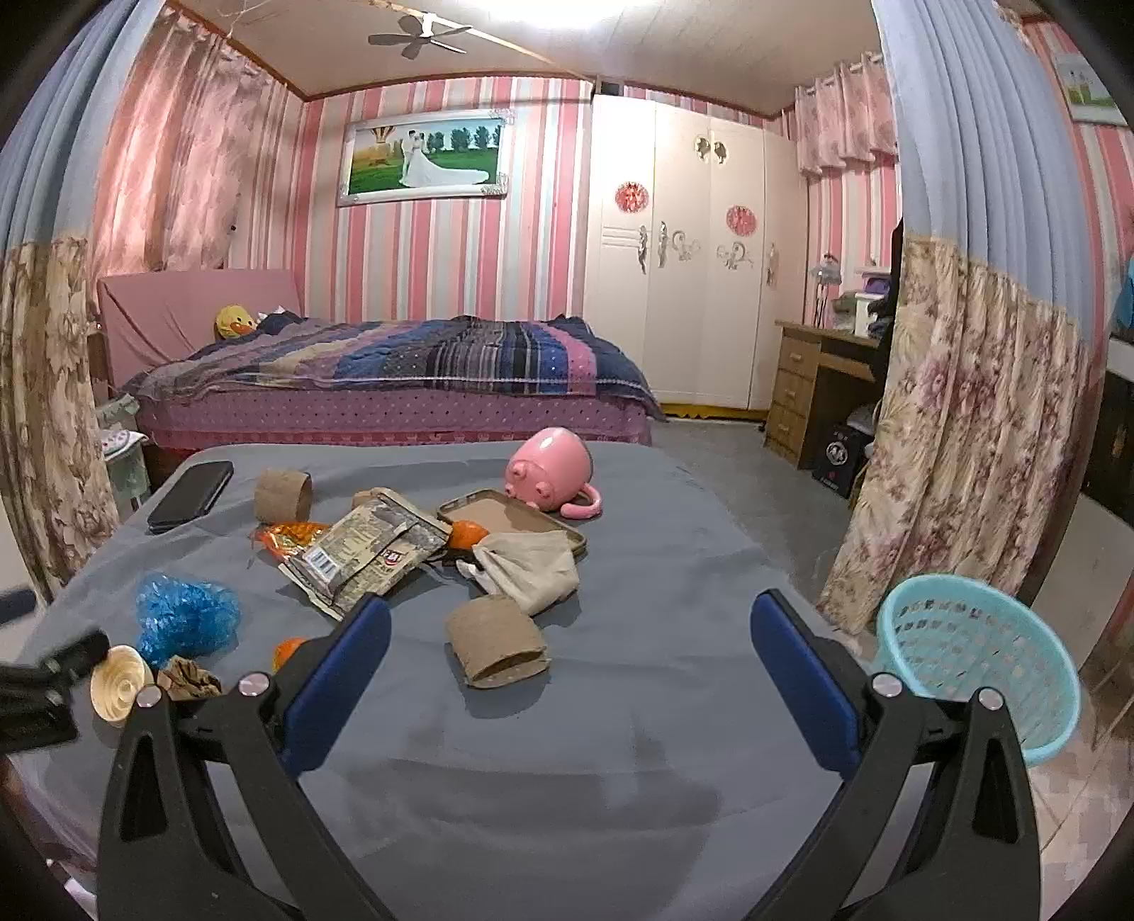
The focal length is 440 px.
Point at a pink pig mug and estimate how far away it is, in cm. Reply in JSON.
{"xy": [550, 472], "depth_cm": 42.8}
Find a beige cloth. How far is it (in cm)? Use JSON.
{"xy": [529, 564], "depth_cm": 32.1}
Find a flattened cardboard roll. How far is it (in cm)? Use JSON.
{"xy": [497, 642], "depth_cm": 24.3}
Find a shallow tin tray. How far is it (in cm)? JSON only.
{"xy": [511, 518], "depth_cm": 42.8}
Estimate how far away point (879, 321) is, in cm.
139.5
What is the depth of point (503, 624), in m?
0.26
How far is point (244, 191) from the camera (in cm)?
189.1
